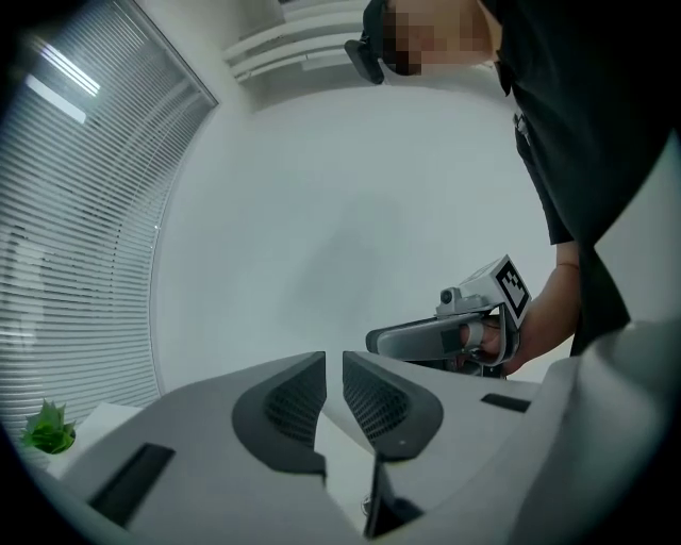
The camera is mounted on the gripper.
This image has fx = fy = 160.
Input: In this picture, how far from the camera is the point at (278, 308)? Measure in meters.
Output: The point at (278, 308) sits about 0.687 meters away.
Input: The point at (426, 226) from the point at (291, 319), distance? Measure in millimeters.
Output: Around 725 millimeters.
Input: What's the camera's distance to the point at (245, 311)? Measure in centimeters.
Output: 70.7 centimeters or so.
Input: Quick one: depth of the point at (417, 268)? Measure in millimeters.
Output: Maybe 628 millimeters.
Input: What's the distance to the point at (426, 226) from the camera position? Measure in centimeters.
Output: Approximately 64.7 centimeters.
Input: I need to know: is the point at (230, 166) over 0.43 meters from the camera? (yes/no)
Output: yes
